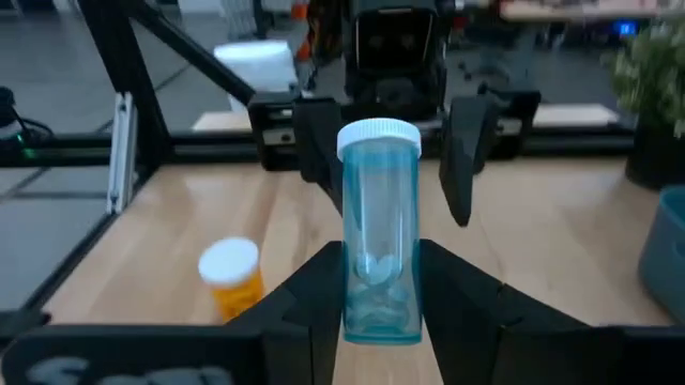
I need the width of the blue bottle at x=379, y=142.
roughly 20 mm
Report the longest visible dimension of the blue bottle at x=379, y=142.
roughly 61 mm
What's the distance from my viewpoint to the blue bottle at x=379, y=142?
roughly 99 mm
